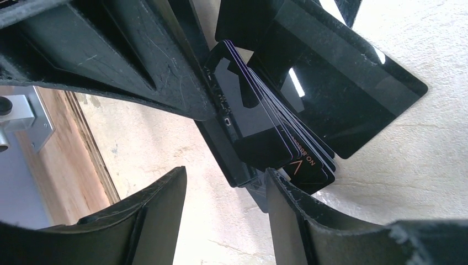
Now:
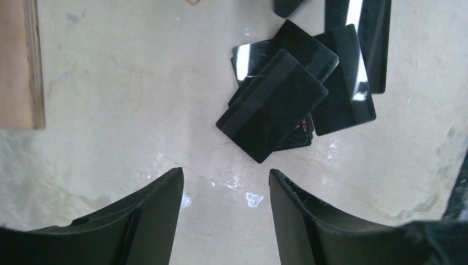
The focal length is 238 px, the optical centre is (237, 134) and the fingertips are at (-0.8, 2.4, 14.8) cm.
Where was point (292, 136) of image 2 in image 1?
[301, 177]
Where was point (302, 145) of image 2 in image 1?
[324, 184]
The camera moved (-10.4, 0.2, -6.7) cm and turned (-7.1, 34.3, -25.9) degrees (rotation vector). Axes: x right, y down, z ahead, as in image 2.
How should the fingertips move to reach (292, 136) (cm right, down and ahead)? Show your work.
Same point in image 1: (301, 177)
Lens distortion: small
Without the rotation = (301, 177) rotated by (7.1, -34.3, 25.9) degrees = (139, 139)
Shift in x = 139 - 292 = -153 px
Pixels from centre = 139 - 237 = -98 px
Depth = (focal length * move right - pixels from centre * move ahead) / shift = (238 * (-10.4) - (-98) * (-6.7)) / (-153) = (-2475.2 - 656.6) / (-153) = -3131.8 / (-153) = 20.5 cm
Right of the camera = (x - centre x) * depth / focal length = (292 - 237) * 20.5 / 238 = 4.7 cm
Down from the camera = (y - centre y) * depth / focal length = (136 - 134) * 20.5 / 238 = 0.2 cm
From the fingertips = (right, down, depth) - fingertips = (4.7, 0.2, 20.5) - (-0.8, 2.4, 14.8) = (5.5, -2.2, 5.7) cm
Between the fingers? no
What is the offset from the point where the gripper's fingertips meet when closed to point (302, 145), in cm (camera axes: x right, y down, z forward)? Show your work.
Same point in image 1: (324, 184)
Lens distortion: small
Without the rotation = (324, 184) rotated by (7.1, -34.3, 25.9) degrees = (158, 153)
Shift in x = 158 - 302 = -144 px
Pixels from centre = 158 - 237 = -79 px
Depth = (focal length * move right - pixels from centre * move ahead) / shift = (238 * (-10.4) - (-79) * (-6.7)) / (-144) = (-2475.2 - 529.3) / (-144) = -3004.5 / (-144) = 20.9 cm
Right of the camera = (x - centre x) * depth / focal length = (302 - 237) * 20.9 / 238 = 5.7 cm
Down from the camera = (y - centre y) * depth / focal length = (145 - 134) * 20.9 / 238 = 1.0 cm
From the fingertips = (right, down, depth) - fingertips = (5.7, 1.0, 20.9) - (-0.8, 2.4, 14.8) = (6.5, -1.4, 6.1) cm
Between the fingers? no
